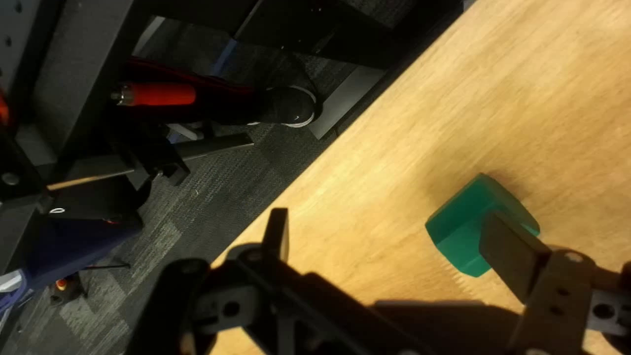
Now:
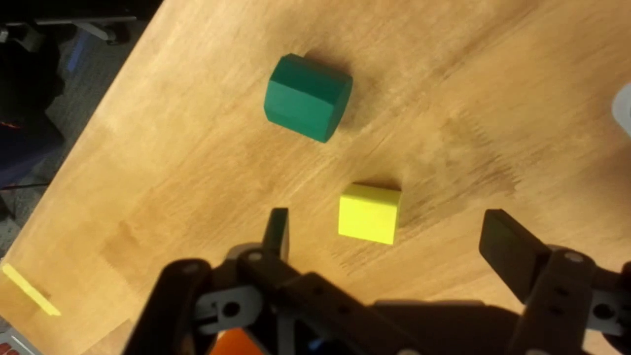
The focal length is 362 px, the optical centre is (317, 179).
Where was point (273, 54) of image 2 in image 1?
[433, 212]
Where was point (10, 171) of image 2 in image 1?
[93, 255]
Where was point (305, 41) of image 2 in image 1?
hidden
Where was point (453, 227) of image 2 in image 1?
out of view
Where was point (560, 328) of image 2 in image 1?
on the gripper
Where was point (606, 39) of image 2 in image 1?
out of view
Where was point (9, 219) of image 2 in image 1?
[81, 297]
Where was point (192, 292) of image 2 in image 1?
on the gripper
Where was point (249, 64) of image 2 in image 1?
[404, 218]
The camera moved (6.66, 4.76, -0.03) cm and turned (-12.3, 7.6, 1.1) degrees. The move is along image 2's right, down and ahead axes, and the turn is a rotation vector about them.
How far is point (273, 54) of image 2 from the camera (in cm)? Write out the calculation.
Match in image 1: (433, 212)
Lens distortion: small
Without the rotation = (433, 212) rotated by (12.3, -7.6, -1.1) degrees = (382, 132)
Parallax in x = 382 − 273 = 109 px
Pixels from centre = 382 − 317 = 65 px
Depth = (focal length × move right − pixels from centre × move ahead) / parallax = (362 × 6.66 − 65 × (-0.03)) / 109 = (2410.92 − (-1.95)) / 109 = 2412.87 / 109 = 22.1 cm
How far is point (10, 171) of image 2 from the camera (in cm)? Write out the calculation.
Match in image 1: (93, 255)
Lens distortion: small
Without the rotation = (93, 255) rotated by (12.3, -7.6, -1.1) degrees = (28, 185)
Parallax in x = 28 − 10 = 18 px
Pixels from centre = 28 − 317 = -289 px
Depth = (focal length × move right − pixels from centre × move ahead) / parallax = (362 × 6.66 − (-289) × (-0.03)) / 18 = (2410.92 − 8.67) / 18 = 2402.25 / 18 = 133.5 cm
